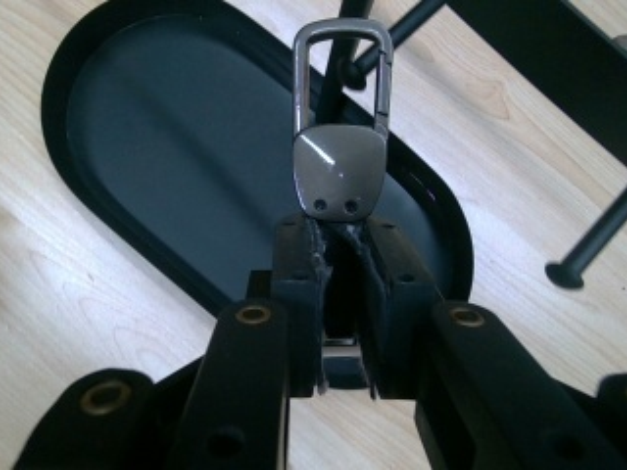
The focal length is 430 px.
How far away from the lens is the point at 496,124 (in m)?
0.302

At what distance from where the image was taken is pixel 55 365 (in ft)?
0.882

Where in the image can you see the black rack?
(590,93)

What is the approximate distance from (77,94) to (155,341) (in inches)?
6.76

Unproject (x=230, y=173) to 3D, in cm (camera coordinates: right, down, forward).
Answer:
(-5.6, -4.1, 28.2)

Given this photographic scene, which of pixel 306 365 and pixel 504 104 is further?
pixel 504 104

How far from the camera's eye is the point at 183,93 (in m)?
0.282

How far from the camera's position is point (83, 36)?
0.851ft

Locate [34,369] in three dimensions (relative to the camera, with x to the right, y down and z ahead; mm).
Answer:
(-181, 87, 268)

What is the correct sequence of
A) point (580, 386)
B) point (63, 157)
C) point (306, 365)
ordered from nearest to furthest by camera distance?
point (306, 365), point (63, 157), point (580, 386)

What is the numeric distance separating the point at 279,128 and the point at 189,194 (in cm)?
7.5

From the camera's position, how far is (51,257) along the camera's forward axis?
10.71 inches

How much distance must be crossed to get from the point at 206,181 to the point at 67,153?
9.2cm

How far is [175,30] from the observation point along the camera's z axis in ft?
0.927

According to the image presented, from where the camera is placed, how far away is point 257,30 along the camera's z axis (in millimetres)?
285

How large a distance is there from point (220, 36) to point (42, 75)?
122 mm

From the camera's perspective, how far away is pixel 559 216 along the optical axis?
0.302 meters

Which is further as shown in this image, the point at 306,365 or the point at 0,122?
the point at 0,122
